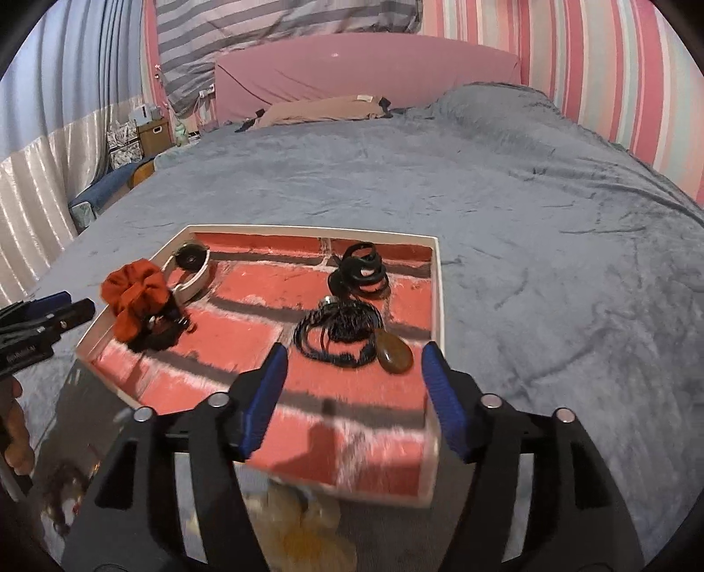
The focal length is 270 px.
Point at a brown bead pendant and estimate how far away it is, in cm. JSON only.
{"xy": [394, 354], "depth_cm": 19.2}
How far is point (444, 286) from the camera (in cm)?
26.5
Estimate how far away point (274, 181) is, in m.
0.513
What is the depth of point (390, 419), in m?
0.164
